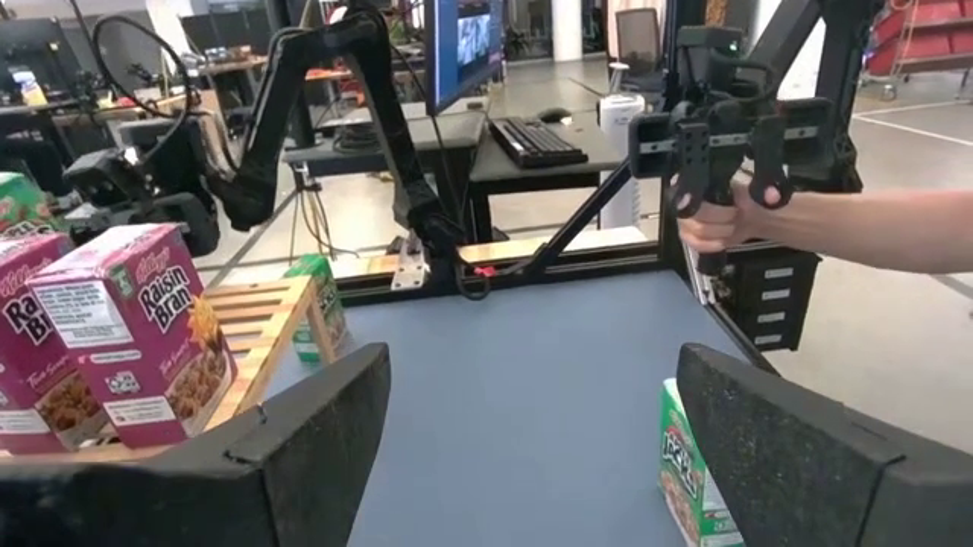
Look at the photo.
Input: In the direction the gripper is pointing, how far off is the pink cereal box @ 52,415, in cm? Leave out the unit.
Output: 14.9
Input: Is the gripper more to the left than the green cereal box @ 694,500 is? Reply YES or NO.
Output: YES
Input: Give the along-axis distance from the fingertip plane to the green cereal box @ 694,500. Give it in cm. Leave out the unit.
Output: 18.4
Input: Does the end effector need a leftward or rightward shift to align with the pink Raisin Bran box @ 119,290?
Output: left
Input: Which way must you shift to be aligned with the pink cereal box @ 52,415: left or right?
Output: left
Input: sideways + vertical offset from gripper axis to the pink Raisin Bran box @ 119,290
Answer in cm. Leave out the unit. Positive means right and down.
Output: [-20.5, 3.8]
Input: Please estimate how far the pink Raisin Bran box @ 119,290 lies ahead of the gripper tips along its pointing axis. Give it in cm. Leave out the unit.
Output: 14.1
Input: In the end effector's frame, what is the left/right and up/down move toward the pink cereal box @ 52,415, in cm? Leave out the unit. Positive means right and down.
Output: [-27.4, 12.2]
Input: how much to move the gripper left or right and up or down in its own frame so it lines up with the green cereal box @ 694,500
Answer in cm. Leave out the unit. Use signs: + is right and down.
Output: [13.7, 21.8]
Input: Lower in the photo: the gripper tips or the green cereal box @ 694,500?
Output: the green cereal box @ 694,500
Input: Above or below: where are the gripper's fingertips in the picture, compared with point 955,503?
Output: above
